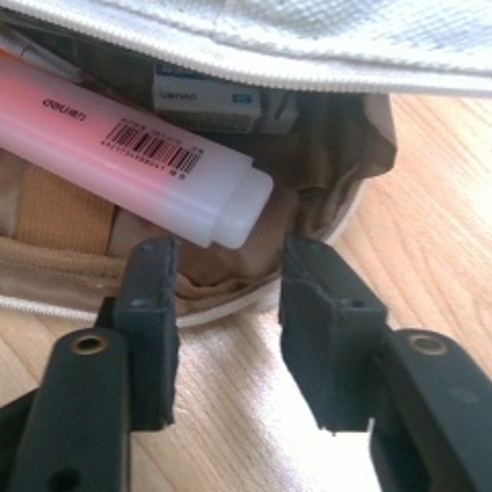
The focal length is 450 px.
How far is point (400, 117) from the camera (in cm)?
15.7
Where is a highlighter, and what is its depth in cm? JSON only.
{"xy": [162, 171], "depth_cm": 9.5}
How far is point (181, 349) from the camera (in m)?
0.124
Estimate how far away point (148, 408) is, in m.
0.074
